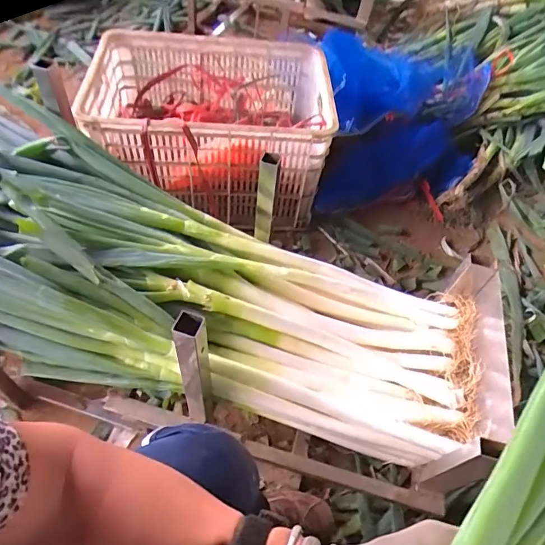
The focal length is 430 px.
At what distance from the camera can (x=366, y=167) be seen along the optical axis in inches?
46.34

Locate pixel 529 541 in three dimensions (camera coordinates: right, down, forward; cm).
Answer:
(14.2, 14.9, 23.8)

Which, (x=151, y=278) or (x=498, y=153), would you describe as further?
(x=498, y=153)

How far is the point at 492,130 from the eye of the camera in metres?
1.352

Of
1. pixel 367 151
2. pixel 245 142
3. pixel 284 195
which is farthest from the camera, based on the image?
pixel 367 151

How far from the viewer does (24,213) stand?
0.522 metres

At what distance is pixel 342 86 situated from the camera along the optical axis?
0.953m

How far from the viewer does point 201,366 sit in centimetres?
54.6

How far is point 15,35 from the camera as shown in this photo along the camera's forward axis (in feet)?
4.857

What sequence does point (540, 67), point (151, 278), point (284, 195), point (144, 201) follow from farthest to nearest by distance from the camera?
point (540, 67), point (284, 195), point (144, 201), point (151, 278)

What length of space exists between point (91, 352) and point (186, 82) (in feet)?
2.441

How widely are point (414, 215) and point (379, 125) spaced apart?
276 millimetres

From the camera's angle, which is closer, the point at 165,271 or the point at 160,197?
the point at 165,271

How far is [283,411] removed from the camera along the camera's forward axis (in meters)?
0.573

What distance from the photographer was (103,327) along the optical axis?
1.618 ft

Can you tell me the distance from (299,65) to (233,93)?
0.170m

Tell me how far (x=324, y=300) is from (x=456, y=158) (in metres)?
0.911

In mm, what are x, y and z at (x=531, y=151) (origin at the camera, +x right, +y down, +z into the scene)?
(787, -368, 1307)

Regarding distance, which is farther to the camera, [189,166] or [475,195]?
[475,195]

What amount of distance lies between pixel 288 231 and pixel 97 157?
0.548 metres

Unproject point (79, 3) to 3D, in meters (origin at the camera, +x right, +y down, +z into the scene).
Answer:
(-0.704, -0.980, 1.569)

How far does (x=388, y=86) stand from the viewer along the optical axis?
3.839ft

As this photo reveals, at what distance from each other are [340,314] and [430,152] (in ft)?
2.221
